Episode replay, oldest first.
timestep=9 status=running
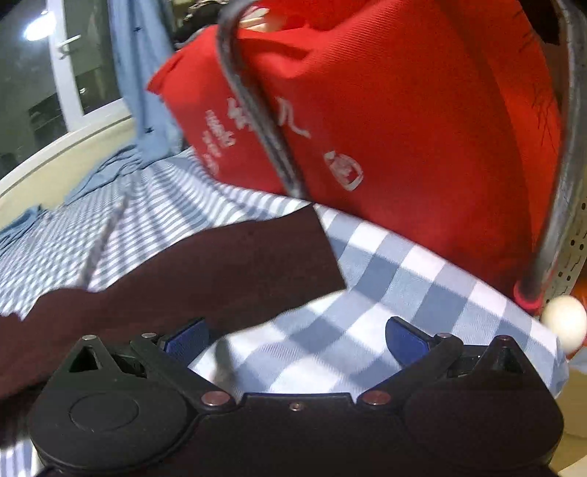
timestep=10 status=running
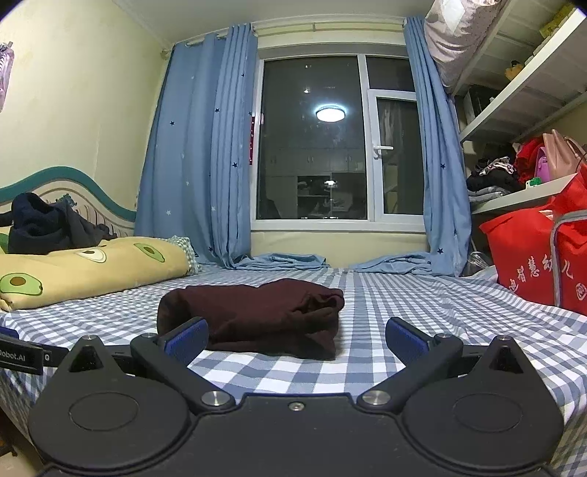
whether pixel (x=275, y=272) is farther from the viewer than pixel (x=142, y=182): No.
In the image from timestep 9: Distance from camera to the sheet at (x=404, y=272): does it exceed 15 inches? No.
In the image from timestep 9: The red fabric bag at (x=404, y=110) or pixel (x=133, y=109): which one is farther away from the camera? pixel (x=133, y=109)
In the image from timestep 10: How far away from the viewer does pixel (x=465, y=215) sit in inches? 50
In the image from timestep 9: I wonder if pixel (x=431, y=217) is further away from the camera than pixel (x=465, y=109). Yes.
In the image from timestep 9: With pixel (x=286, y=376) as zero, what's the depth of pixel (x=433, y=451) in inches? -4
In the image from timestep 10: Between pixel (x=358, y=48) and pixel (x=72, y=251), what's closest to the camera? pixel (x=72, y=251)
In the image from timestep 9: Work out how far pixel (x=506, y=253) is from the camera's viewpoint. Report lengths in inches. 6
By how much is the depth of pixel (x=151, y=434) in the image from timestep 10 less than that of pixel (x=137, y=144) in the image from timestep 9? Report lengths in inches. 36
